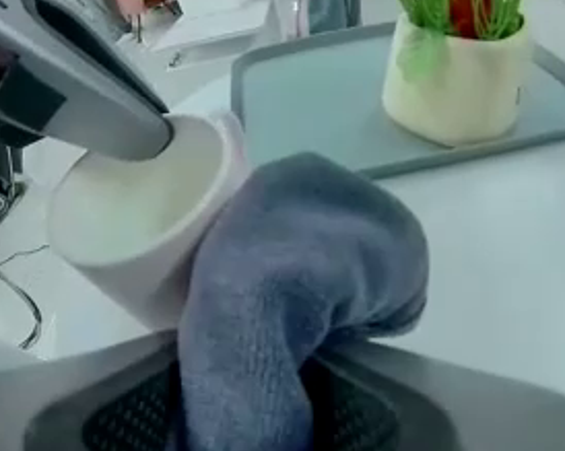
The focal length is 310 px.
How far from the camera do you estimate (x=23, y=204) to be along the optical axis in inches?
50.01

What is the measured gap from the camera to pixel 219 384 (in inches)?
2.66

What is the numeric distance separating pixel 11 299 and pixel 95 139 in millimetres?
1351

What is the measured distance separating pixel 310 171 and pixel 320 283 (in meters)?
0.040

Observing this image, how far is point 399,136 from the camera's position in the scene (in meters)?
0.225

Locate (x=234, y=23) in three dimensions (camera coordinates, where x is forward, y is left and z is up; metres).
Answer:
(1.077, 0.178, 0.808)

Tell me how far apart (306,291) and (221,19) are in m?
1.407

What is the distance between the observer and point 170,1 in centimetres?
224.5

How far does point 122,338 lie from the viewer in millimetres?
164

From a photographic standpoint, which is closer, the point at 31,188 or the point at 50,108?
the point at 50,108

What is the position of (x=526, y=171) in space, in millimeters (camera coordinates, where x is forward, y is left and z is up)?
(190, -169, 31)

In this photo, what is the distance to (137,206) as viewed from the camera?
12.8 cm

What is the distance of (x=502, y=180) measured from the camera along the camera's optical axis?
0.623 ft

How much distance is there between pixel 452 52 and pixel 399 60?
35 millimetres

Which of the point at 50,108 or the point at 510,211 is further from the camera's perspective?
the point at 510,211

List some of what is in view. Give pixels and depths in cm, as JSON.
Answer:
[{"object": "dark blue cloth", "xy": [262, 353], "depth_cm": 7.1}]

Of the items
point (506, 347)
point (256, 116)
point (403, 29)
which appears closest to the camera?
point (506, 347)

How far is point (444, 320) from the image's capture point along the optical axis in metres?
0.150
